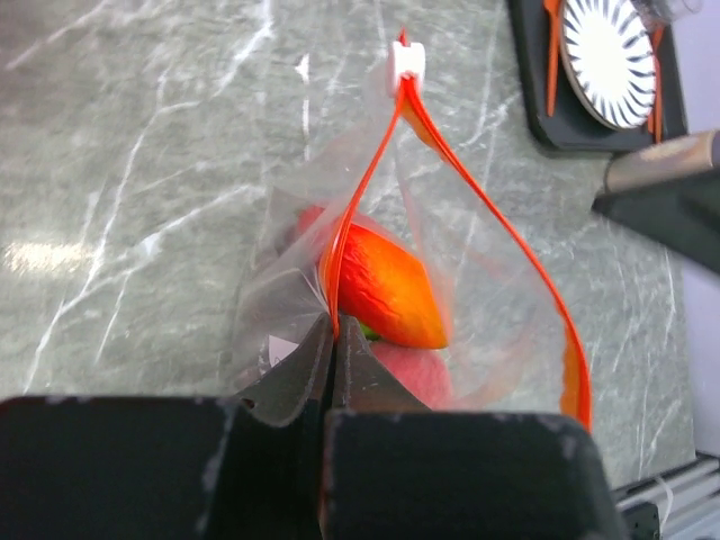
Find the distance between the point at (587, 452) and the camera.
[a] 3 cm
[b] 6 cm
a
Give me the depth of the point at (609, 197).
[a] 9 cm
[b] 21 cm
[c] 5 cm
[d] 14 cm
b
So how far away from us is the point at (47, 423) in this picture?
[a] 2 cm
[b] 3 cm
b
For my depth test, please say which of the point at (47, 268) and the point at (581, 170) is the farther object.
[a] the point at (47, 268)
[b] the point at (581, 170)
b
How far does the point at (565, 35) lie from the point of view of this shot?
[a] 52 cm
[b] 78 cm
a
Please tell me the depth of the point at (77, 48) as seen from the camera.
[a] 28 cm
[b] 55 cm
a
